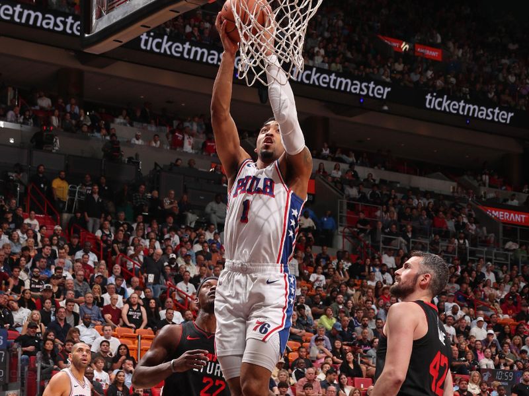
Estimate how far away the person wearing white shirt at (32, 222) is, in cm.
1493.8
